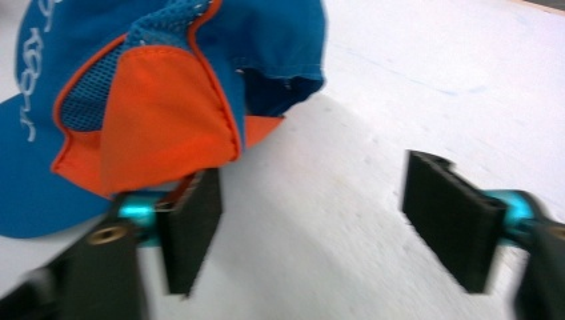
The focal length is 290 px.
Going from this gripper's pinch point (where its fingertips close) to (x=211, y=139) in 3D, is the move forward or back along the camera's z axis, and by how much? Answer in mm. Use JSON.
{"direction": "back", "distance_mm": 19}

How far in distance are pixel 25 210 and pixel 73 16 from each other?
0.124 m

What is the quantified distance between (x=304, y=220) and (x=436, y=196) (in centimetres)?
9.0

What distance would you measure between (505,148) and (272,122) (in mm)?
158

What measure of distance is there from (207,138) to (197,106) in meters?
0.010

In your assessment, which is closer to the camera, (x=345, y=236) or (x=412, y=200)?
(x=412, y=200)

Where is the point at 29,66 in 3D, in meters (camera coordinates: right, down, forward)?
(-0.112, -0.042, 0.128)

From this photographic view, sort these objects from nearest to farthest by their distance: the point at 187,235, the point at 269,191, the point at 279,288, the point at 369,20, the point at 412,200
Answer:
the point at 187,235 < the point at 412,200 < the point at 279,288 < the point at 269,191 < the point at 369,20

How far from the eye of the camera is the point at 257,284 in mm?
144

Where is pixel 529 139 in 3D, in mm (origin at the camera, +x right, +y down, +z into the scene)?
(171, -15, 197)

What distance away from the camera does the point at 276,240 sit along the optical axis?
15.8cm

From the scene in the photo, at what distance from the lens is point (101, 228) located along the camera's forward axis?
2.54 inches

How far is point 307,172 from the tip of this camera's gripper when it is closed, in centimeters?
7.4

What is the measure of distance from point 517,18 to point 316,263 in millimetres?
339

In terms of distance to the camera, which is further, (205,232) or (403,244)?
(403,244)

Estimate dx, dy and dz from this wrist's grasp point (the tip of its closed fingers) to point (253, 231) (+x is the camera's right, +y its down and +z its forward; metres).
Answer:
(-0.024, 0.031, 0.049)

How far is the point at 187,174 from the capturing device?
0.091 metres

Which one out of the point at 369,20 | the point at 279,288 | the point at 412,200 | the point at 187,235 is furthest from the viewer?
the point at 369,20

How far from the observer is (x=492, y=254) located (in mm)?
69

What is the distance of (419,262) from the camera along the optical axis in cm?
14.8

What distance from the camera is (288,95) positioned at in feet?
0.564

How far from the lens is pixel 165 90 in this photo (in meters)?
0.083

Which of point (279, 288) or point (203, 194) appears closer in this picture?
point (203, 194)

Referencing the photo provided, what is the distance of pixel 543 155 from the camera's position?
0.619 ft

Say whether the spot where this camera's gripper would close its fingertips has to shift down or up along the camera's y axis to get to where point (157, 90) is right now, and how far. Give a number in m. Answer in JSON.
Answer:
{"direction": "up", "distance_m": 0.028}

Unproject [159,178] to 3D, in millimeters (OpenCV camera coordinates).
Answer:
(-37, 5, 87)

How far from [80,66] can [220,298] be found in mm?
115
